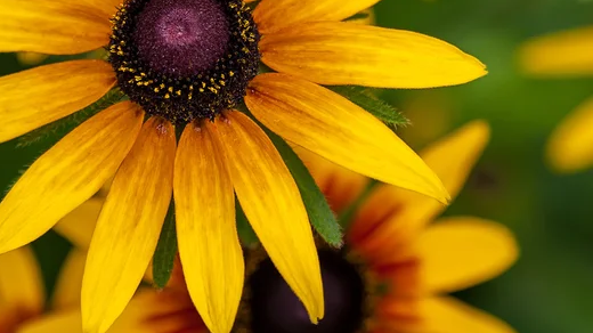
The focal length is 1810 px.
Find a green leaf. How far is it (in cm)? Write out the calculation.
Pixel: (310, 194)
Endpoints: (266, 129), (340, 246)
Apparent span = √((340 - 266)² + (246 - 129)²) = 138 px
Physical span ≈ 1.7 cm
Depth = focal length × physical span / apparent span = 1810 × 1.7 / 138 = 22.3 cm
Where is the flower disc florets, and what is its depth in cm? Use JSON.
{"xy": [184, 46], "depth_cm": 22.9}
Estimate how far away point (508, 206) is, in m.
0.344
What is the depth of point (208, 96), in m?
0.231
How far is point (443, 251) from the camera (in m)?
0.267
